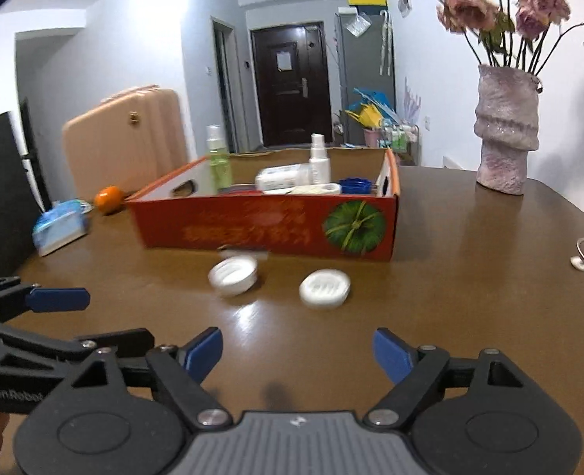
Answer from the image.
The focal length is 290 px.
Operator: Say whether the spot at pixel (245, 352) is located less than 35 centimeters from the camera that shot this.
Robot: Yes
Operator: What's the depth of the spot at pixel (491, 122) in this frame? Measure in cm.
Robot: About 40.3 centimeters
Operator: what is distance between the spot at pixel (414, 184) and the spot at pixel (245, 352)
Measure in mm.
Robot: About 425 millimeters
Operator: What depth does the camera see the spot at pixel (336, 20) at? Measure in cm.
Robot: About 238.4 centimeters
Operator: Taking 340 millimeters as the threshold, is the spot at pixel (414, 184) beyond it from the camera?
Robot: Yes
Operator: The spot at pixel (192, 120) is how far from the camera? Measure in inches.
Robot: About 104.6 inches
